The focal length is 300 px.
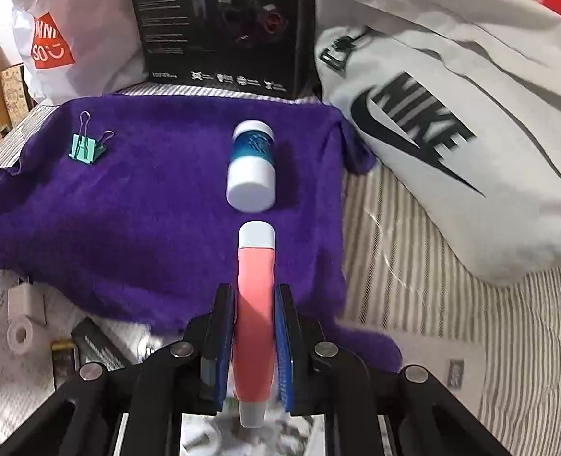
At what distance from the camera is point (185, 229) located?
0.22 m

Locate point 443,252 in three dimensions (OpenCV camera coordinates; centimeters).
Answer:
(14.1, 2.2, 22.5)

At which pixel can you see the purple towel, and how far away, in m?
[151, 203], 0.232 m

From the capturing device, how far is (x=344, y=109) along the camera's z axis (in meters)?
0.27

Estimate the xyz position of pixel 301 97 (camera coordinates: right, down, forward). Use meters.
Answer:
(0.028, -0.162, 0.343)

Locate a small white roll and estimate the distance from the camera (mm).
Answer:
(21, 334), 137 mm

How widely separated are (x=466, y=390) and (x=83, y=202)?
0.35 m

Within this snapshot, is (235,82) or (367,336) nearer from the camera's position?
(367,336)

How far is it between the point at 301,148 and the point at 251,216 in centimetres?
8.7

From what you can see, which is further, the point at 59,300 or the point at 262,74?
the point at 262,74

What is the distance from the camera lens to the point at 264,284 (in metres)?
0.12

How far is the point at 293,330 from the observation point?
0.09m

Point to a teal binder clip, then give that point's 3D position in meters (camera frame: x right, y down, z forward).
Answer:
[86,147], at (-0.201, -0.083, 0.251)

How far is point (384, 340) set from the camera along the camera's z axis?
0.513 feet

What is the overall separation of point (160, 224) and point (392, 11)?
26.7cm

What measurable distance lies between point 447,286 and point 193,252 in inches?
7.89

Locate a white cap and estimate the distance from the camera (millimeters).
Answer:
(256, 235), 130 millimeters

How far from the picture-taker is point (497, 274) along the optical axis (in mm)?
189

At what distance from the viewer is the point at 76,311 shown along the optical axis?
7.02 inches

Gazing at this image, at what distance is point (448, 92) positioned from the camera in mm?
176

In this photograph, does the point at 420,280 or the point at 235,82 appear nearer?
the point at 420,280
